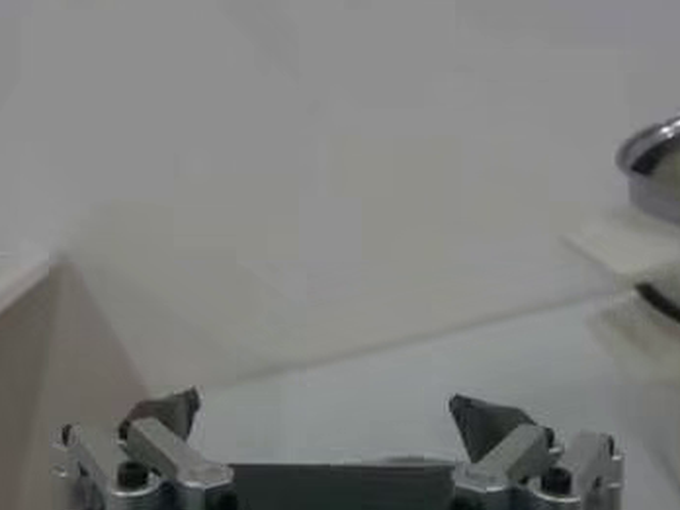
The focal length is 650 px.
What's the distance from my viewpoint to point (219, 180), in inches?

26.0 in

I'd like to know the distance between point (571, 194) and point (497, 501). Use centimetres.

56.8 cm

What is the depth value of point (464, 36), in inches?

24.5 in

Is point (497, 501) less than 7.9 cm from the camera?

No

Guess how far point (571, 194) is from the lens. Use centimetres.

66.8 cm

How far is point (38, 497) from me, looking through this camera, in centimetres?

76.5 cm

